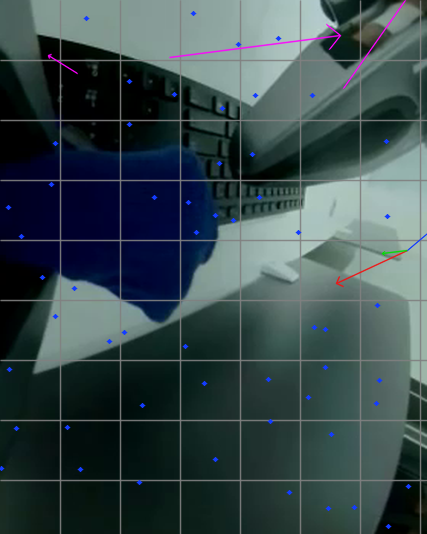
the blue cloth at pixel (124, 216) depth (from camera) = 0.070m.
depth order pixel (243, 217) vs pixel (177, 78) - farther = Pixel (243, 217).
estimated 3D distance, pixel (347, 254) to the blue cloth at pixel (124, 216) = 1.276m.
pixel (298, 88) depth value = 0.074m.
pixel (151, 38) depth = 0.122m.
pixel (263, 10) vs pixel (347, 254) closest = Pixel (263, 10).
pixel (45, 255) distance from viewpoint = 0.064m.
